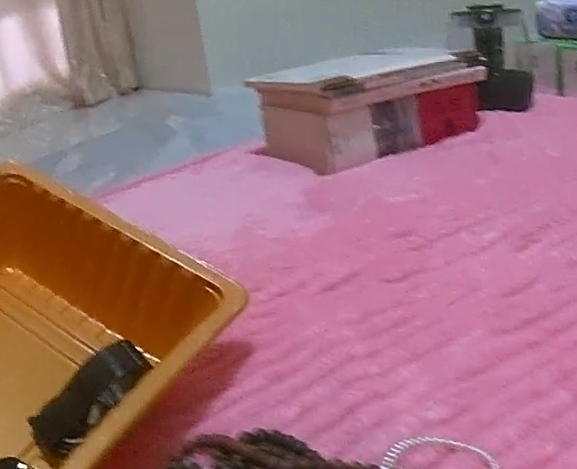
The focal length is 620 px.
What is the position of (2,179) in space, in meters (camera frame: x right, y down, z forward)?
(-0.194, -0.046, 0.394)

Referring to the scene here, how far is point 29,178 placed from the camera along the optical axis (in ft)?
1.310

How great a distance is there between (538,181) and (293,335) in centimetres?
31.3

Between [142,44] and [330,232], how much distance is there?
1.572 meters

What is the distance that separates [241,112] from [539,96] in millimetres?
503

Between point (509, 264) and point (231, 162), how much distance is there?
44.9 centimetres

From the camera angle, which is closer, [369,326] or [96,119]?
[369,326]

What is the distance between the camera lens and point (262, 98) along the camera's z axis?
764mm

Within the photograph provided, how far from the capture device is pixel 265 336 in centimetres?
38.0

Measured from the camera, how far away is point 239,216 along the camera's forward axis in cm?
59.3

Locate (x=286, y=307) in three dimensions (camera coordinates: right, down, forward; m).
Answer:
(-0.001, 0.047, 0.408)

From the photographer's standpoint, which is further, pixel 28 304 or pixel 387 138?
pixel 387 138

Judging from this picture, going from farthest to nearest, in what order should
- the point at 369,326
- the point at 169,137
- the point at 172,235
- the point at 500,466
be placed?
1. the point at 169,137
2. the point at 172,235
3. the point at 369,326
4. the point at 500,466

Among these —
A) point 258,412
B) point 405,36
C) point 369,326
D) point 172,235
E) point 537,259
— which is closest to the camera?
point 258,412

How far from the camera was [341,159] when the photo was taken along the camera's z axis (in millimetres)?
678

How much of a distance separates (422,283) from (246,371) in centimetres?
13.5

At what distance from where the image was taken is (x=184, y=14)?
1468 millimetres

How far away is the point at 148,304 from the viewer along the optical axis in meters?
0.377

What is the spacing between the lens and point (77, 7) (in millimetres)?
1891

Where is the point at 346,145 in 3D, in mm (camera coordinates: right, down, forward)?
(60, -97, 677)

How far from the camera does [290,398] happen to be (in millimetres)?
318

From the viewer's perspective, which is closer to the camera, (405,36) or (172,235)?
(172,235)

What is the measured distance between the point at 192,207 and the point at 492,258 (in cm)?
33.9
